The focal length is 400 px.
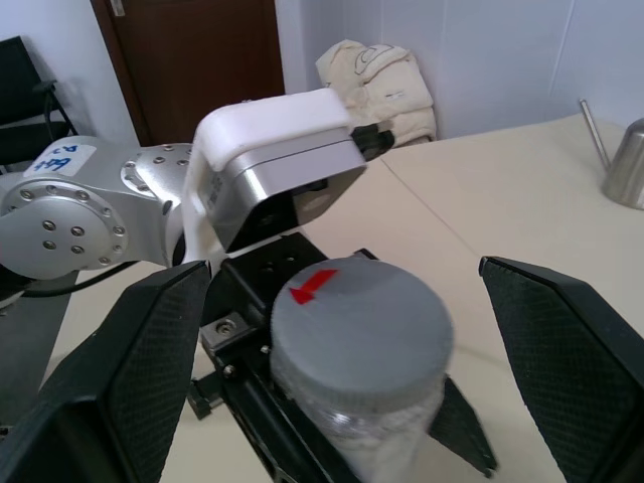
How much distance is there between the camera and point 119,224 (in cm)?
18.8

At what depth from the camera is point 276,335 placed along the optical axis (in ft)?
0.332

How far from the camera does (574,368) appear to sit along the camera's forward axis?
0.067m

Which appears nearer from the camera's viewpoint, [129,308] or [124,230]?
[129,308]

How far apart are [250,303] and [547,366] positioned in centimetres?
9.3

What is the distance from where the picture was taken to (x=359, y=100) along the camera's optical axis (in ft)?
3.602

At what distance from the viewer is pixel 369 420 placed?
0.296 feet

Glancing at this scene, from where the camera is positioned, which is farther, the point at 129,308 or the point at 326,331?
the point at 326,331

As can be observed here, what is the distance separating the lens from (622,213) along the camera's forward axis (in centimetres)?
45.0

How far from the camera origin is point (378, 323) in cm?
10.3

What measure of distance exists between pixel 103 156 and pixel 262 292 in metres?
0.118

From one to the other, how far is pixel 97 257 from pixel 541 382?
0.195 meters

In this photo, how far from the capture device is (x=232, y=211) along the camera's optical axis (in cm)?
10.9

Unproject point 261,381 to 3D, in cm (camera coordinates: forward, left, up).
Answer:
(12.7, 1.6, -4.6)

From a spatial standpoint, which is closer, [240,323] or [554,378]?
[554,378]

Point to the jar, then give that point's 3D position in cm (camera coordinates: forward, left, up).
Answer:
[373, 436], at (9.4, -1.5, -4.8)

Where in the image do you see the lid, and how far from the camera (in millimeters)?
[361, 321], 104 millimeters

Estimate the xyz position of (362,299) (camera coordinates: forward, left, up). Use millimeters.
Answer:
(110, -14, -17)

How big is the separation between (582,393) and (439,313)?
42mm
